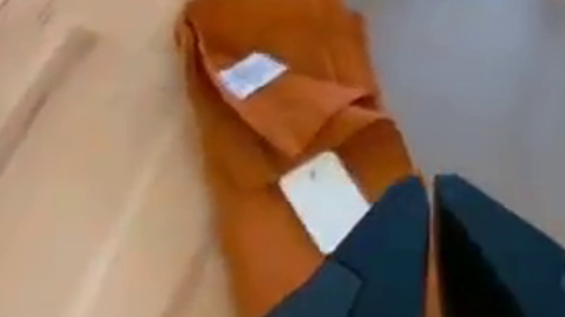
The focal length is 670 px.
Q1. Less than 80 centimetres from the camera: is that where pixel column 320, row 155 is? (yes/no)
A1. yes

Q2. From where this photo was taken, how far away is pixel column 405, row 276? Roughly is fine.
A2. about 7 centimetres

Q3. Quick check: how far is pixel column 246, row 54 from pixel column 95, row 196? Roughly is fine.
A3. about 12 centimetres

